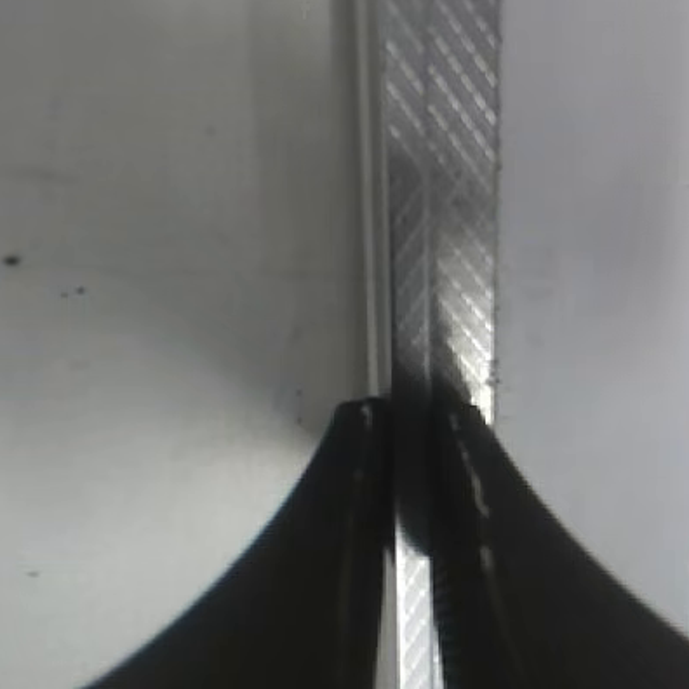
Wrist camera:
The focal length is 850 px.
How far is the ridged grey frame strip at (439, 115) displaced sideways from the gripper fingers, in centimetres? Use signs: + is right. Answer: 0.5
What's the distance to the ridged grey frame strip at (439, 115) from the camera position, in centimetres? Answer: 10.3
